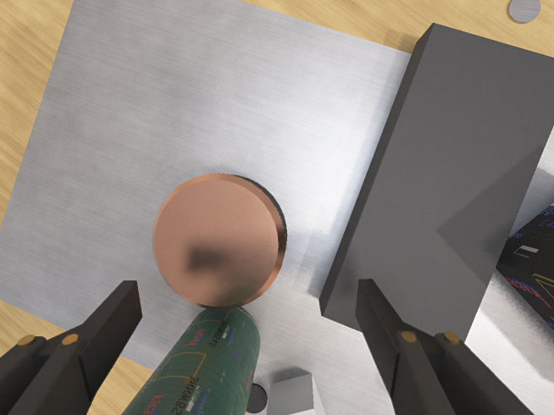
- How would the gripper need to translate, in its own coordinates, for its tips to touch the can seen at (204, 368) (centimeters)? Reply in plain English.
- Roughly 2.1 centimetres left, 3.0 centimetres down and 1.2 centimetres back.
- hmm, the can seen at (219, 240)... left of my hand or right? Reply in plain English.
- Left, judging by the image.
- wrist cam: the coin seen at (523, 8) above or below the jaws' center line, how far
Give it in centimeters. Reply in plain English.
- I'd say 15.1 centimetres up.
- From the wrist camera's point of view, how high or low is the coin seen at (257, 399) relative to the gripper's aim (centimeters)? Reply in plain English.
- You need 11.3 centimetres down.
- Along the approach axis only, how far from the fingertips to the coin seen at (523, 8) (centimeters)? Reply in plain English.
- 8.7 centimetres forward.
